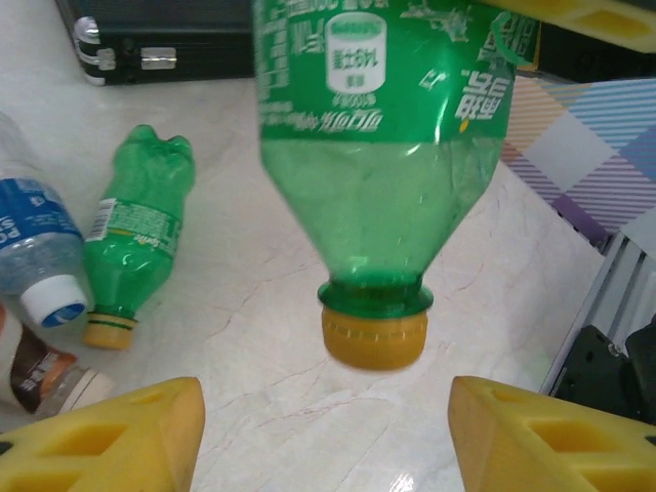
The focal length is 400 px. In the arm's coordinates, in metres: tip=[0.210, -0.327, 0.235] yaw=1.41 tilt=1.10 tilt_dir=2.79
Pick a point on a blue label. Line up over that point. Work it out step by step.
Blue label: pixel (33, 210)
Spot straight below the gripper: (208, 482)
Gap right in the picture ≈ -0.135 m
Gap up in the picture ≈ 0.137 m
Picture right, in the arm's axes = (cos(yaw), sin(yaw)) = (cos(1.41), sin(1.41)) = (0.160, 0.987)
Picture up, in the arm's axes = (-sin(yaw), cos(yaw)) = (-0.987, 0.160)
Move = gap right × picture right + gap up × picture up = -0.135 × (0.160, 0.987) + 0.137 × (-0.987, 0.160) = (-0.157, -0.111) m
Goal = tip + move = (0.210, -0.327) + (-0.157, -0.111) = (0.053, -0.438) m
Distance to move = √((-0.157)² + (-0.111)²) = 0.192 m
Already lined up (within 0.02 m)? 0.192 ≥ 0.02, so no
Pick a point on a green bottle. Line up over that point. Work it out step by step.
Green bottle: pixel (130, 245)
Spot straight below the gripper: (208, 482)
Gap right in the picture ≈ -0.076 m
Gap up in the picture ≈ 0.130 m
Picture right, in the arm's axes = (cos(yaw), sin(yaw)) = (cos(1.41), sin(1.41)) = (0.160, 0.987)
Picture up, in the arm's axes = (-sin(yaw), cos(yaw)) = (-0.987, 0.160)
Move = gap right × picture right + gap up × picture up = -0.076 × (0.160, 0.987) + 0.130 × (-0.987, 0.160) = (-0.140, -0.054) m
Goal = tip + move = (0.210, -0.327) + (-0.140, -0.054) = (0.070, -0.381) m
Distance to move = √((-0.140)² + (-0.054)²) = 0.150 m
Already lined up (within 0.02 m)? 0.150 ≥ 0.02, so no
